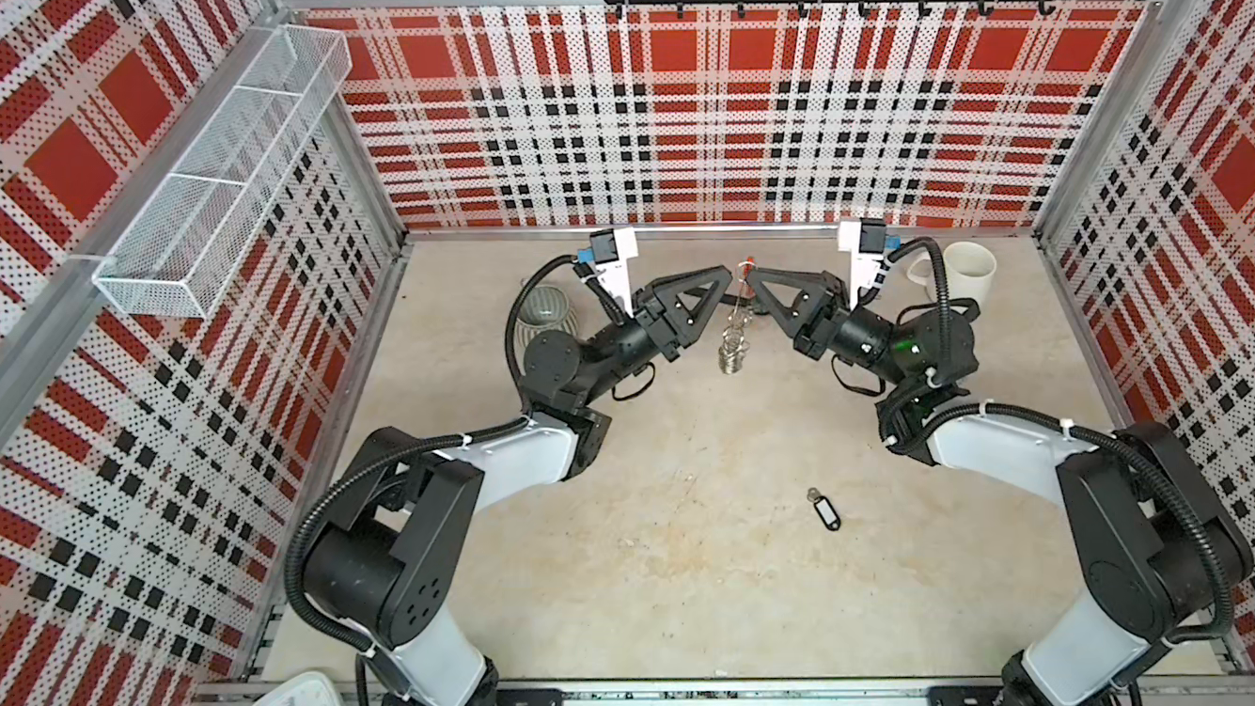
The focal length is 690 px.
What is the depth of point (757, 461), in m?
0.96
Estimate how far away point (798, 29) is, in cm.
99.8
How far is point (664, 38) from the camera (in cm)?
100.7
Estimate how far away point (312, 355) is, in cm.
103.3
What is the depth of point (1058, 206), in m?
1.21
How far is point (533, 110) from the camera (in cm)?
110.8
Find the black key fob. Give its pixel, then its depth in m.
(821, 504), 0.909 m
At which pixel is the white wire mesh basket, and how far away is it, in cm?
(287, 92), 82.2 cm
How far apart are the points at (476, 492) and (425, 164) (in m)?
0.83
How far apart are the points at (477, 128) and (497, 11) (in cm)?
21.7
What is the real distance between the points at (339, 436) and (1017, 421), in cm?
90.3
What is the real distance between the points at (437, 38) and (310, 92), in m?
0.23
